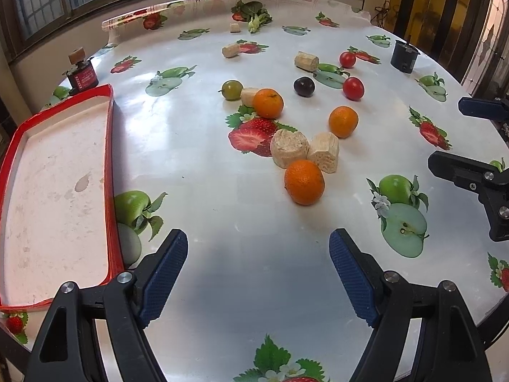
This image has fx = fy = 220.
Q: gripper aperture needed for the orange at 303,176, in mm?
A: 31 millimetres
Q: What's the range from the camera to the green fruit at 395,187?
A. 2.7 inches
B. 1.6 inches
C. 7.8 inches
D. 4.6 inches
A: C
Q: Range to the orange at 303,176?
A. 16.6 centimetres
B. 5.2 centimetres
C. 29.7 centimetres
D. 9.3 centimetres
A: A
